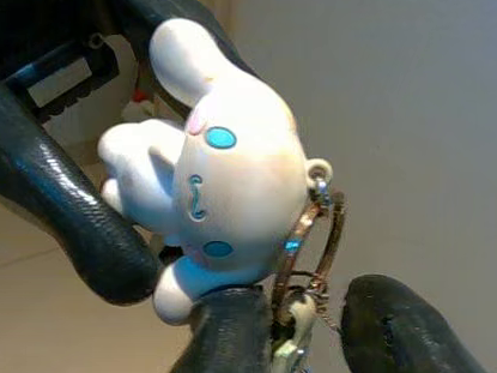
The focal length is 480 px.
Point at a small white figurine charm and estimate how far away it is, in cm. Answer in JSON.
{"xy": [219, 185], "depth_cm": 8.9}
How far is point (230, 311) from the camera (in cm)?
8.3
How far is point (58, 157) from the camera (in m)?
0.108
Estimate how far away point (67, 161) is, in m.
0.110
